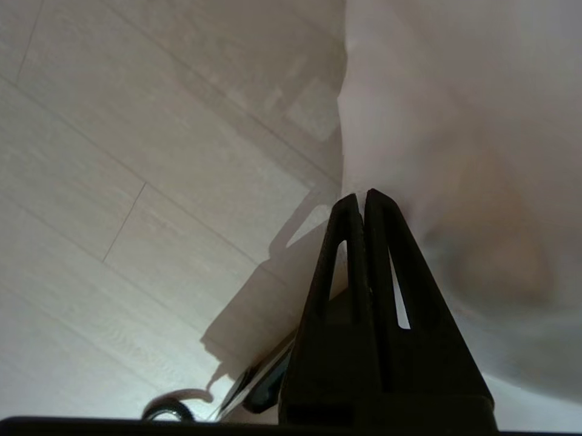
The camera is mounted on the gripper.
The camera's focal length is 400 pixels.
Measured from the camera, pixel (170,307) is 0.763 m away.
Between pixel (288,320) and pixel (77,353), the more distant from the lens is pixel (77,353).
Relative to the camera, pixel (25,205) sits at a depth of 0.747 m.
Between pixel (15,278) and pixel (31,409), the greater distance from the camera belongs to pixel (31,409).
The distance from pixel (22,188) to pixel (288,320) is 0.523 m.
